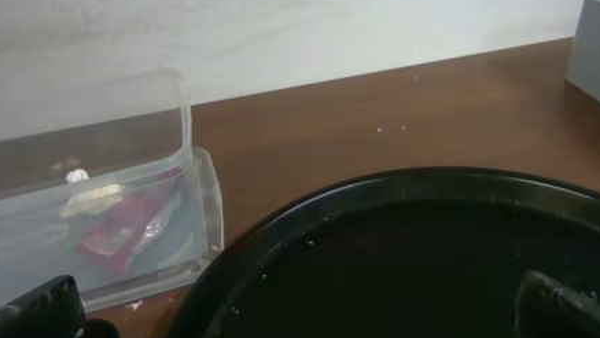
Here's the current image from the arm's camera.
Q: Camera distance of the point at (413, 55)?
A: It's about 64.7 centimetres away.
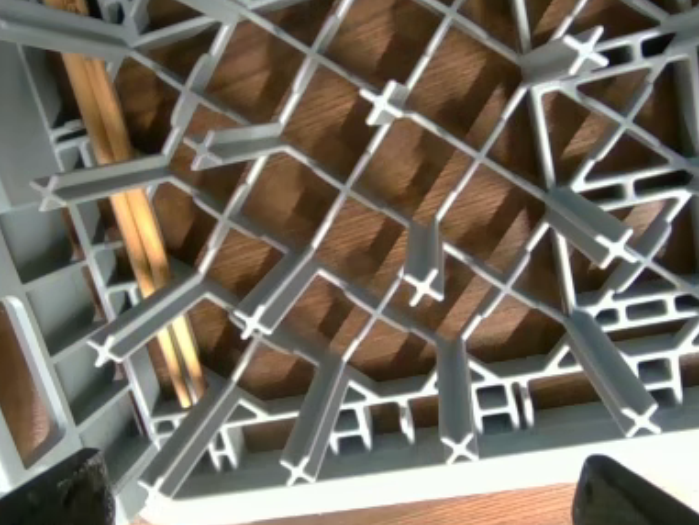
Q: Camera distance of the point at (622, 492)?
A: It's about 8.0 centimetres away.
